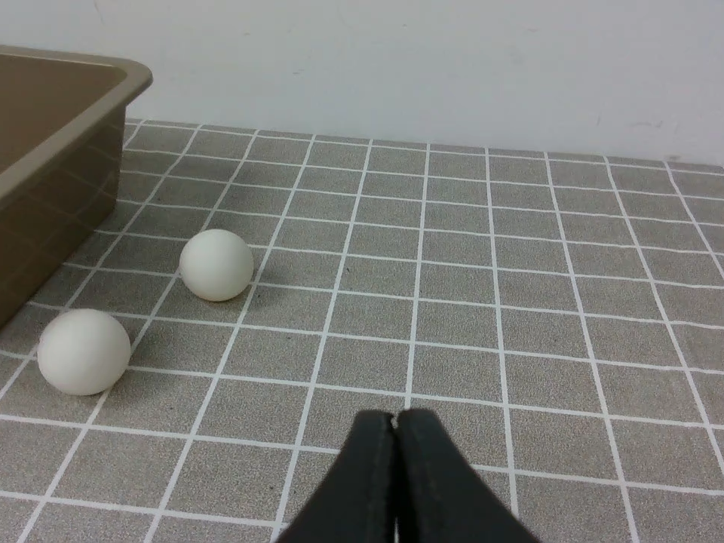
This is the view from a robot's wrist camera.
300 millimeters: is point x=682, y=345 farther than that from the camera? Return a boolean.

true

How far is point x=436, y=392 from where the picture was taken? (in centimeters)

about 33.8 centimeters

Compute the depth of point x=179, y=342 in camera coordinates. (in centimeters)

about 36.6 centimeters

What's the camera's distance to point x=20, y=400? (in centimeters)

about 33.1 centimeters

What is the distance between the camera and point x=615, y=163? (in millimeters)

about 552 millimeters

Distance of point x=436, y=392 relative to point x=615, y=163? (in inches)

about 12.2 inches

